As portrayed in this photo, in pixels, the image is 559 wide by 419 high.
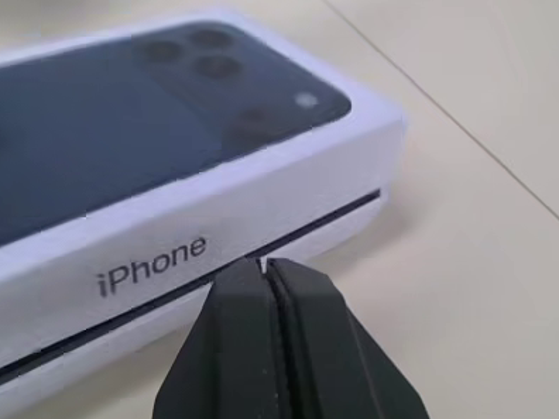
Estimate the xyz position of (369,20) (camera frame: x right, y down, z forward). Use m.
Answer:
(0.042, -0.090, 0.277)

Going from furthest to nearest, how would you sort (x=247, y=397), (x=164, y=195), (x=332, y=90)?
(x=332, y=90) > (x=164, y=195) > (x=247, y=397)

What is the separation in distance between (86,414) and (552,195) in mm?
188

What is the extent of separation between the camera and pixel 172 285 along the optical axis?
0.128 metres

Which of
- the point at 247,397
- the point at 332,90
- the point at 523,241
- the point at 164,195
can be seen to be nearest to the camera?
the point at 247,397

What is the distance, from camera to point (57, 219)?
10.6 centimetres

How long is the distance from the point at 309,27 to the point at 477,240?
12.5 centimetres

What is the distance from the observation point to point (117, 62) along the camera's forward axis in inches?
6.43

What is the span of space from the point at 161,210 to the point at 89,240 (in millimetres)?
17

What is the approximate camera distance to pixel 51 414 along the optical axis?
12.2 cm

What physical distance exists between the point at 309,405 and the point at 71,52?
13.9 centimetres

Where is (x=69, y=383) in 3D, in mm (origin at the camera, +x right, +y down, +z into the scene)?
(-49, 41, 125)

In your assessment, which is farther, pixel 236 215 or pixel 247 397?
pixel 236 215

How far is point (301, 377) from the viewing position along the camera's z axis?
0.215ft

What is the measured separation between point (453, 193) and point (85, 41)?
0.138 metres

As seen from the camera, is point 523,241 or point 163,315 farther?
point 523,241

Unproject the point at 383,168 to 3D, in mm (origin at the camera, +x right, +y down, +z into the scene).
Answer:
(28, -11, 157)

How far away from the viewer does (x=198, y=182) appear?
122mm

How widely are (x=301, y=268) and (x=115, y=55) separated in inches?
4.32

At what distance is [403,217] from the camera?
0.646 feet

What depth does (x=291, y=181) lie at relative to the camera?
137 millimetres

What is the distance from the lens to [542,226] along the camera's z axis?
21.4 centimetres

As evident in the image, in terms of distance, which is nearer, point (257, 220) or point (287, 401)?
point (287, 401)
